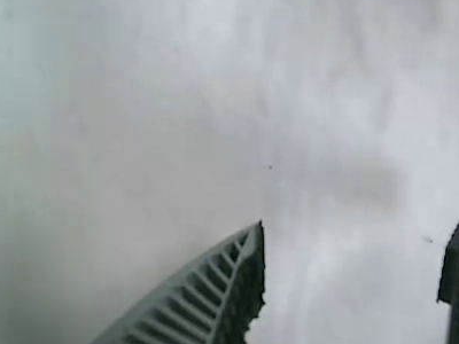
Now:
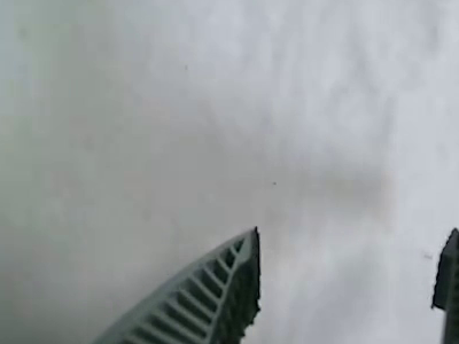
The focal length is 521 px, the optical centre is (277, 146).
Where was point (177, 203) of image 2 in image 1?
[174, 193]
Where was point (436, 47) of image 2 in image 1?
[435, 25]
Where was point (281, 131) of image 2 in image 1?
[278, 117]
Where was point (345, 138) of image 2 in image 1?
[344, 122]
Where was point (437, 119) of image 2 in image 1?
[438, 101]
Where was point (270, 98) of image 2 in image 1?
[265, 83]
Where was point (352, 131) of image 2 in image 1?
[350, 115]
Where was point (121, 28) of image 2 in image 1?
[111, 15]
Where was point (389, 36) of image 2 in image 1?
[386, 15]
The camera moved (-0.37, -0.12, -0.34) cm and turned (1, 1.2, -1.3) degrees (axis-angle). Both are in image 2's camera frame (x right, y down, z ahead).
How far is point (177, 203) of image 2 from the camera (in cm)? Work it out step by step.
Same point in image 1: (174, 193)
Lens distortion: small
Without the rotation = (174, 193) rotated by (-1, -1.2, 1.3) degrees = (161, 200)
Disparity in x = 161 − 177 = -16 px
Pixels from centre = 161 − 277 = -116 px
Depth = (focal length × move right − pixels from centre × move ahead) / disparity = (521 × (-0.37) − (-116) × (-0.34)) / (-16) = (-192.77 − 39.44) / (-16) = -232.21 / (-16) = 14.5 cm
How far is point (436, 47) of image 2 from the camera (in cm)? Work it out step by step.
Same point in image 1: (435, 25)
Lens distortion: small
Without the rotation = (435, 25) rotated by (-1, -1.2, 1.3) degrees = (425, 39)
Disparity in x = 425 − 436 = -11 px
Pixels from centre = 425 − 277 = 148 px
Depth = (focal length × move right − pixels from centre × move ahead) / disparity = (521 × (-0.37) − 148 × (-0.34)) / (-11) = (-192.77 − (-50.32)) / (-11) = -142.45 / (-11) = 12.9 cm
